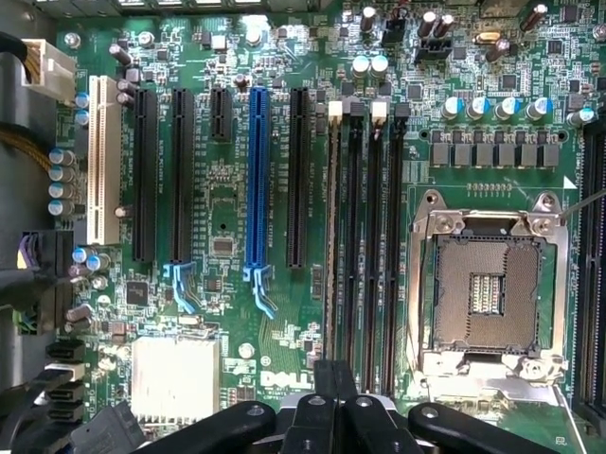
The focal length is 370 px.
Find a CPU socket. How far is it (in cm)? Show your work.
Location: (489, 284)
Opposite edges: (485, 391), (488, 211)
Size in the image = sqrt((488 - 485)^2 + (391 - 211)^2) = 180 px
True size ≈ 8.8 cm
Depth = focal length * true size / size in the image = 370 * 8.8 / 180 = 18.1 cm
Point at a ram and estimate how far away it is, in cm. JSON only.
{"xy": [332, 237], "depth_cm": 19.1}
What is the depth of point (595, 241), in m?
0.179
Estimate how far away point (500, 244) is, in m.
0.185
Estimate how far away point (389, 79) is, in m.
0.190
